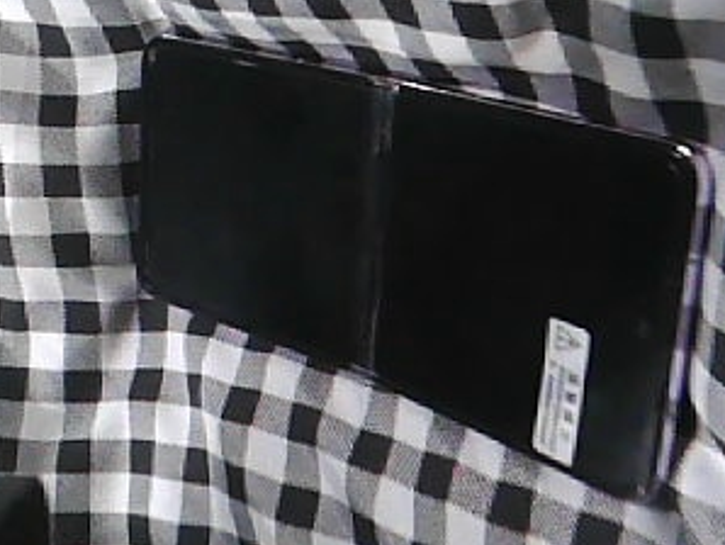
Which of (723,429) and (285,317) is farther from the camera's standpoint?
(285,317)

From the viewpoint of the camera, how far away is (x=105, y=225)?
34.3 centimetres

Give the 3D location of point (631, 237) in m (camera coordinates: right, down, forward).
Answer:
(0.054, -0.007, 0.240)

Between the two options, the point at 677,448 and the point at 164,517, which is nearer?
the point at 677,448

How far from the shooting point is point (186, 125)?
323 millimetres

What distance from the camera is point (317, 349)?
307mm

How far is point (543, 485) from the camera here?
0.866 ft

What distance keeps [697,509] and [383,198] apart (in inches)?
3.93

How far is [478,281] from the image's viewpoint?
26.8 cm

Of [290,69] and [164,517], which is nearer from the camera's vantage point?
[290,69]

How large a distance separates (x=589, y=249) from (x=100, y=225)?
15.4 cm

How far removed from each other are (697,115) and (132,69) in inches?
6.63

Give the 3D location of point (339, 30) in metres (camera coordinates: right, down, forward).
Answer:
(-0.005, -0.056, 0.278)

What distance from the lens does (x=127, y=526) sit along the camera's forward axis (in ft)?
1.129

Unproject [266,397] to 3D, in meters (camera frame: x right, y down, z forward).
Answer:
(-0.025, 0.033, 0.313)

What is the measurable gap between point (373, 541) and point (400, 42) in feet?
0.387

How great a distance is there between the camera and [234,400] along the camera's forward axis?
318 millimetres

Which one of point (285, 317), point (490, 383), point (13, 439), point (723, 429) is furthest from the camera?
point (13, 439)

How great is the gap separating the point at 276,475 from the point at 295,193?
2.81 inches

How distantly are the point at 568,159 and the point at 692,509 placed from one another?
7.6 cm

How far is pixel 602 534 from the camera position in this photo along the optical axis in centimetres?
25.3

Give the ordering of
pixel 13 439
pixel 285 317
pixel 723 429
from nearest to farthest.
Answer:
1. pixel 723 429
2. pixel 285 317
3. pixel 13 439

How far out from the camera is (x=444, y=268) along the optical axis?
0.275 m
